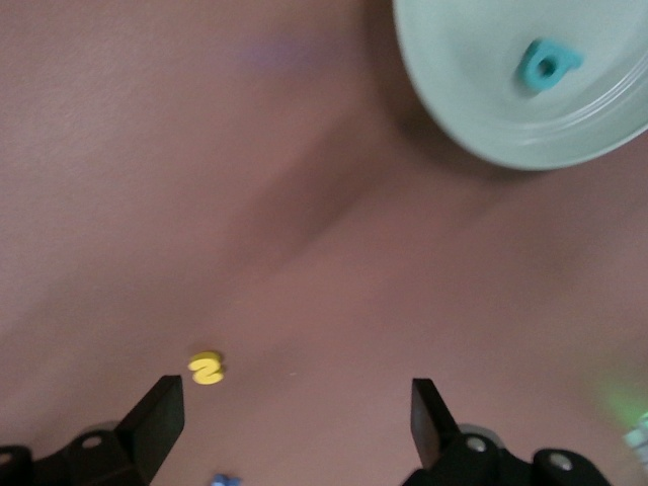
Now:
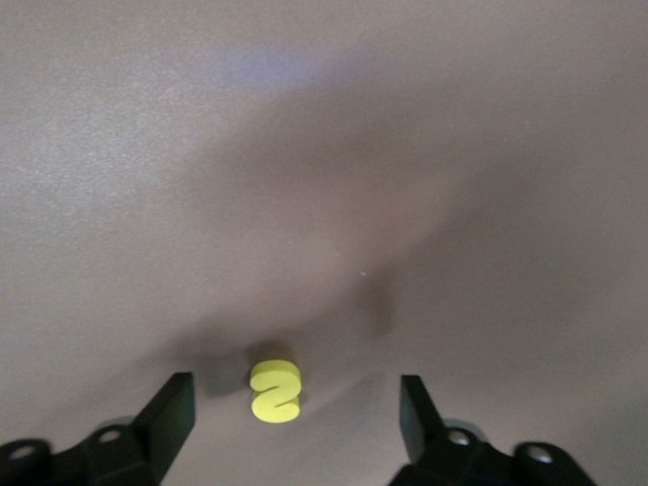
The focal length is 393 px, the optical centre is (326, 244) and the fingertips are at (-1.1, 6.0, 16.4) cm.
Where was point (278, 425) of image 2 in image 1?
[207, 386]
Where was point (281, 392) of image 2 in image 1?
[209, 368]
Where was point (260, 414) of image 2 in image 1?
[199, 381]
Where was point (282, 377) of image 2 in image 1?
[209, 361]
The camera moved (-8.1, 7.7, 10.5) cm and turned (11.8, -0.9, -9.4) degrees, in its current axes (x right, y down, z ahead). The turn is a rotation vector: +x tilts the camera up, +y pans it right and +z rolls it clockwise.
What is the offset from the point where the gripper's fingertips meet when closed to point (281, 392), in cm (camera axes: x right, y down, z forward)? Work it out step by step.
Same point in image 1: (209, 368)
Lens distortion: small
Corrected for the turn = (209, 368) rotated by (-11.8, 0.9, 9.4) degrees = (179, 440)
Parallax in x = 179 - 281 = -102 px
Pixels from centre = 179 - 326 = -147 px
Depth = (focal length · move right - pixels from centre · move ahead) / parallax = (393 · (-8.1) - (-147) · 10.5) / (-102) = (-3183.3 - (-1543.5)) / (-102) = -1639.8 / (-102) = 16.1 cm
Right of the camera = (x - centre x) · depth / focal length = (281 - 326) · 16.1 / 393 = -1.8 cm
Down from the camera = (y - centre y) · depth / focal length = (392 - 244) · 16.1 / 393 = 6.1 cm
From the fingertips = (right, down, depth) - fingertips = (-1.8, 6.1, 16.1) - (-1.1, 6.0, 16.4) = (-0.7, 0.1, -0.3) cm
Would closing now pinch that exact spot? yes
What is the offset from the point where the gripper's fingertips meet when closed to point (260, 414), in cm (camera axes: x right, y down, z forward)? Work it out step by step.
Same point in image 1: (199, 381)
Lens distortion: small
Corrected for the turn = (199, 381) rotated by (-11.8, 0.9, 9.4) degrees = (165, 453)
Parallax in x = 165 - 260 = -95 px
Pixels from centre = 165 - 326 = -161 px
Depth = (focal length · move right - pixels from centre · move ahead) / parallax = (393 · (-8.1) - (-161) · 10.5) / (-95) = (-3183.3 - (-1690.5)) / (-95) = -1492.8 / (-95) = 15.7 cm
Right of the camera = (x - centre x) · depth / focal length = (260 - 326) · 15.7 / 393 = -2.6 cm
Down from the camera = (y - centre y) · depth / focal length = (414 - 244) · 15.7 / 393 = 6.8 cm
From the fingertips = (right, down, depth) - fingertips = (-2.6, 6.8, 15.7) - (-1.1, 6.0, 16.4) = (-1.5, 0.8, -0.7) cm
Would closing now pinch that exact spot? yes
